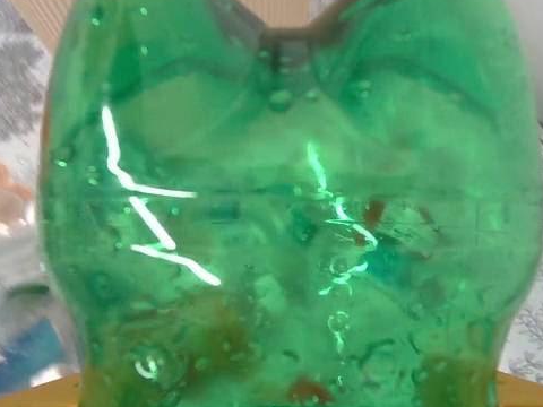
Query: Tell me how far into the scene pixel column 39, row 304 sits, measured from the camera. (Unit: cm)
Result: 32.3 centimeters
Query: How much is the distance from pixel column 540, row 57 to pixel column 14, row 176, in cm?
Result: 51.4 centimeters
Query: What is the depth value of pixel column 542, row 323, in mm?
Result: 323 millimeters
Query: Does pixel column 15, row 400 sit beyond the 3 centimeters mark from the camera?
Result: Yes
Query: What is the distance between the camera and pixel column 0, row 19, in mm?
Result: 532 millimeters
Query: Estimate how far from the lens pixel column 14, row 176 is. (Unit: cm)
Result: 41.8 centimeters
